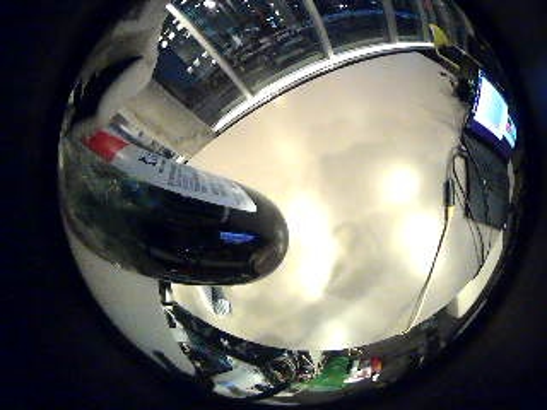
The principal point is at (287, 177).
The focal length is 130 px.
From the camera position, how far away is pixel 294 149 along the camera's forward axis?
39.6cm

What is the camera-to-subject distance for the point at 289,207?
1.052 feet

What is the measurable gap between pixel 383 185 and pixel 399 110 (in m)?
0.262

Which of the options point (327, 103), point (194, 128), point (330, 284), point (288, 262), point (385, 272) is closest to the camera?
point (385, 272)

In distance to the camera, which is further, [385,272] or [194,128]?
[194,128]

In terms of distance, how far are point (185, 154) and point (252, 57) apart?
1.716 meters

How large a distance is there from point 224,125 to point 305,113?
1.588 meters

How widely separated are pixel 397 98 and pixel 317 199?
43.5 centimetres

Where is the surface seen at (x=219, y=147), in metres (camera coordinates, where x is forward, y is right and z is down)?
(0.604, -0.370, -0.126)

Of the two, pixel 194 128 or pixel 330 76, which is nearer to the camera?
pixel 330 76

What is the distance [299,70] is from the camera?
139.3cm

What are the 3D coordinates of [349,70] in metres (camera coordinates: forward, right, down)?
(0.459, 0.269, -0.468)

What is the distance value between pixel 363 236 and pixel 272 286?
0.790ft

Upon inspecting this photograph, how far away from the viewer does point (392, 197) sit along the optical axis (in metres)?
0.226

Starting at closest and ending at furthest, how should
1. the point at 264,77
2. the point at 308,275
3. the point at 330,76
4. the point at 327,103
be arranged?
the point at 308,275, the point at 327,103, the point at 330,76, the point at 264,77

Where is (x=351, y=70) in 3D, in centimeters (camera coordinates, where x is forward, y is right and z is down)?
(45.5, 27.5, -46.5)

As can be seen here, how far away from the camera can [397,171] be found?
0.241 metres

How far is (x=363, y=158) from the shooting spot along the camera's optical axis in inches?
11.52

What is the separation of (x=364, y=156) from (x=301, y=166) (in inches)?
6.67

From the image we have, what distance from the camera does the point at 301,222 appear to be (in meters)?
0.290

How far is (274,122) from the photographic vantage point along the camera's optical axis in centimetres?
50.0

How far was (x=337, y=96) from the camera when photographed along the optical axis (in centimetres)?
42.0

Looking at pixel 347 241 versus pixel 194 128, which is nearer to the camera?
pixel 347 241
